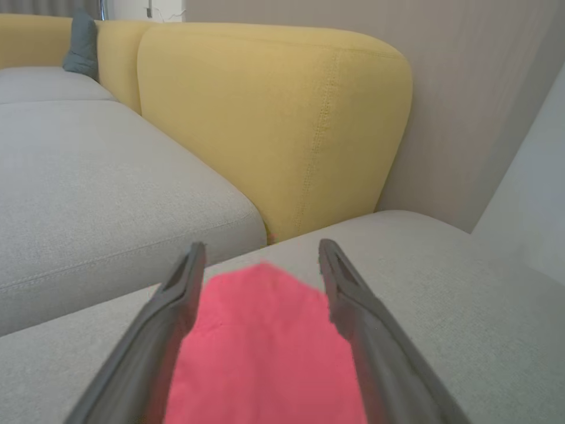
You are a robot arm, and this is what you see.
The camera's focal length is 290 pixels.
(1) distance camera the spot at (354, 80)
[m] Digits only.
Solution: 0.523
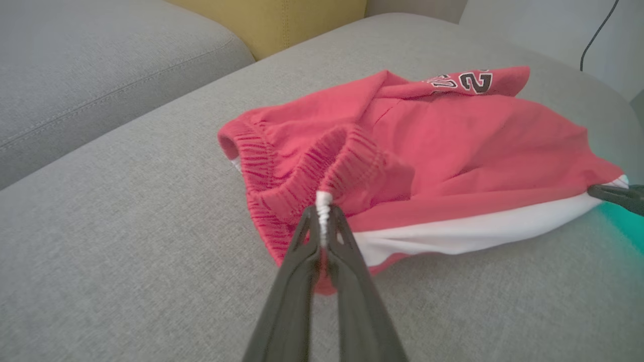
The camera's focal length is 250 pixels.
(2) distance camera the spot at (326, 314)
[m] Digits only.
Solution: 0.131
